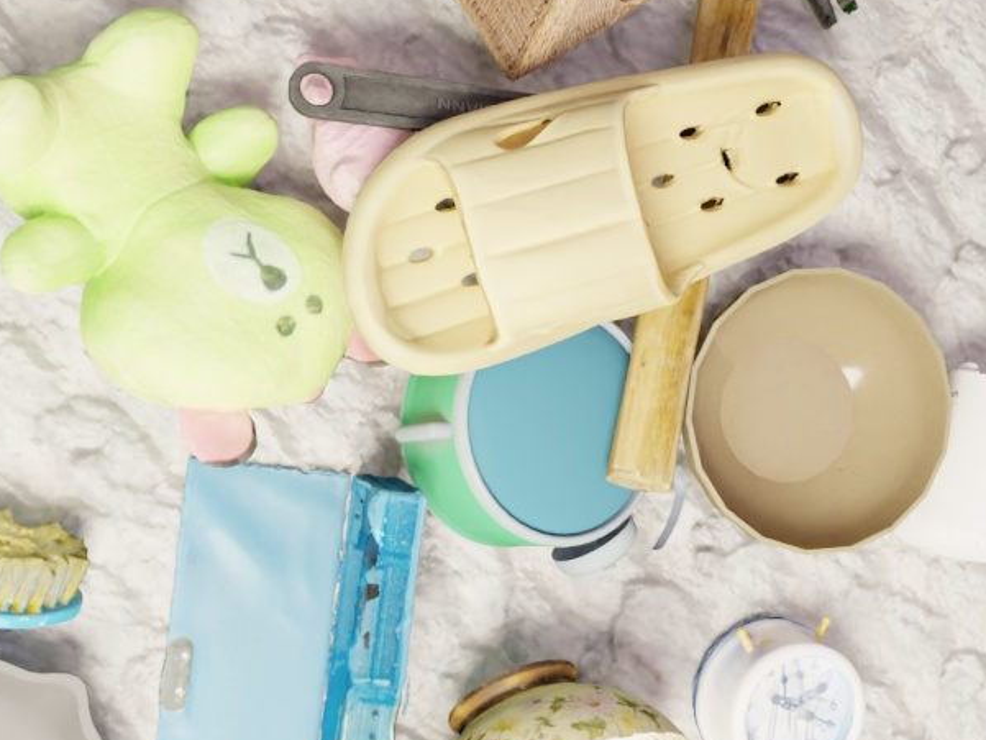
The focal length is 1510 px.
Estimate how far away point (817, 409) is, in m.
0.791
